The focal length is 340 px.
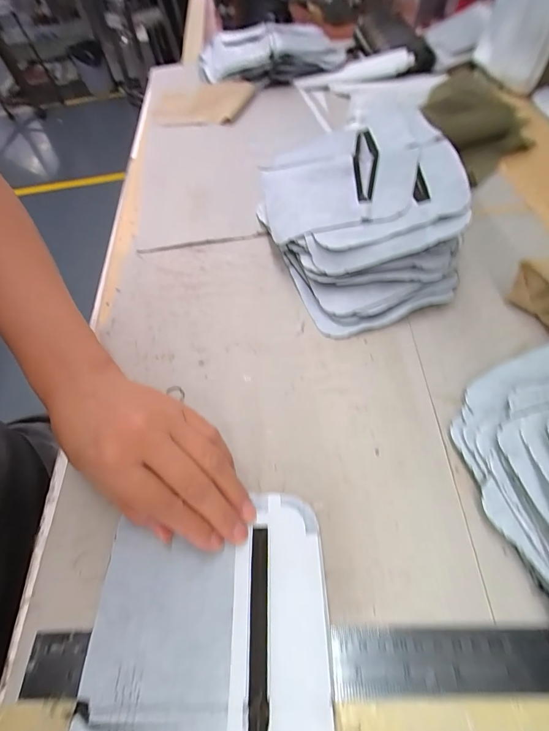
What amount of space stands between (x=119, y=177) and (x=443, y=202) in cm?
195.5

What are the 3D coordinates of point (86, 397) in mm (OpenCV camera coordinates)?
(-120, 20, 218)

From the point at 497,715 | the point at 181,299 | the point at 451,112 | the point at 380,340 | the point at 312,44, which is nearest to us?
the point at 497,715

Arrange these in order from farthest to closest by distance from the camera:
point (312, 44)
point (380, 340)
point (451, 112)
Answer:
point (312, 44), point (451, 112), point (380, 340)

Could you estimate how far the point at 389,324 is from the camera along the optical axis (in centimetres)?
29.7

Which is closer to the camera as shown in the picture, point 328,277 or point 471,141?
point 328,277

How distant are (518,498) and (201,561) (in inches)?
7.67

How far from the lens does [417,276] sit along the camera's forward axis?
0.975 feet

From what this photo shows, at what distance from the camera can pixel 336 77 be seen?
21.67 inches

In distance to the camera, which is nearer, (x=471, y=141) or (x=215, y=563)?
(x=215, y=563)

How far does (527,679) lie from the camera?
0.572 ft

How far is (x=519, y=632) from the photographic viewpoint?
184 mm

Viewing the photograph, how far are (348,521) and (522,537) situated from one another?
98 millimetres

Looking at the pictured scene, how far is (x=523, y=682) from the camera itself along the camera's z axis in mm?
174

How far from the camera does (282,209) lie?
0.318m

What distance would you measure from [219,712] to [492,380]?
26.2 cm

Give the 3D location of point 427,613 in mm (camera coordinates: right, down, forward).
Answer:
(86, 139, 192)

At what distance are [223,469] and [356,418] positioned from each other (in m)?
0.106

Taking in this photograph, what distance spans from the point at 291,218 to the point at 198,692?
335mm

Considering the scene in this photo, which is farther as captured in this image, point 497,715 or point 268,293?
point 268,293

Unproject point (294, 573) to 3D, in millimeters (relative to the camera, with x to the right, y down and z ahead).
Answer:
(12, 124, 202)

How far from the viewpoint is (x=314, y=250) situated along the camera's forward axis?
0.978ft

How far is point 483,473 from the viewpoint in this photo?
21.9 cm
